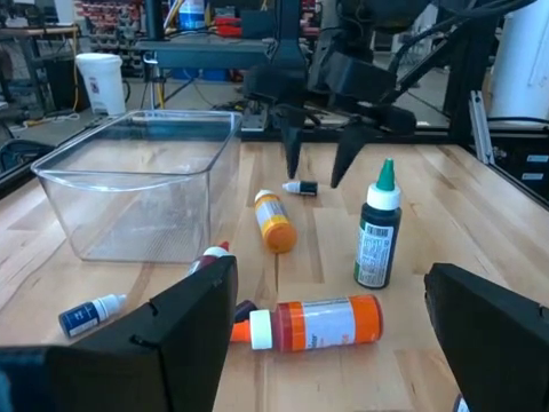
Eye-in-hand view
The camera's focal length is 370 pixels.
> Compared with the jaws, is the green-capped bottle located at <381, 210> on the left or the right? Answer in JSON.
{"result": "right"}
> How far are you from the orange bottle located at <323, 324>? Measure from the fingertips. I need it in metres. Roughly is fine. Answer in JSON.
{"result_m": 0.18}
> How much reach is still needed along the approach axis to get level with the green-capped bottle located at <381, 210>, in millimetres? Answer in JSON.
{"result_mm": 207}
